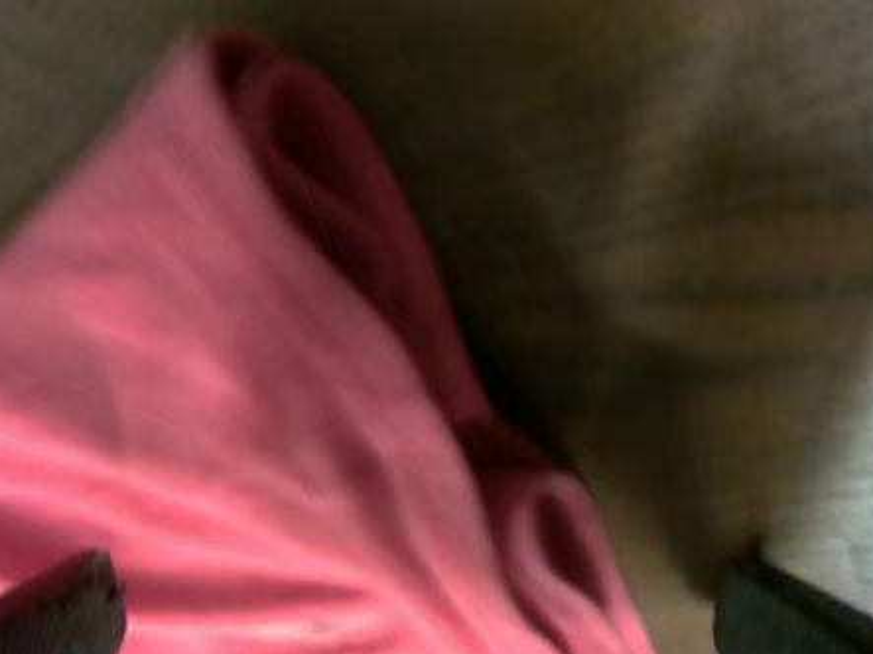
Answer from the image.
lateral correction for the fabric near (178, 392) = left
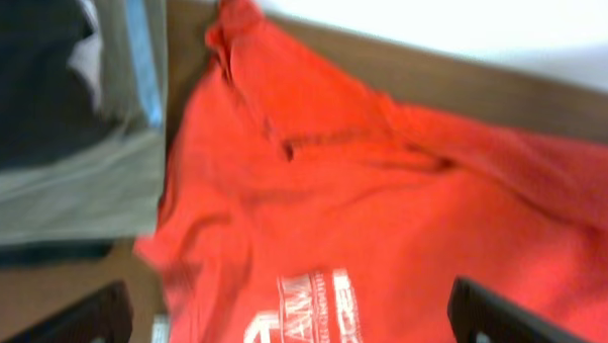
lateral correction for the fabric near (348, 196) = right
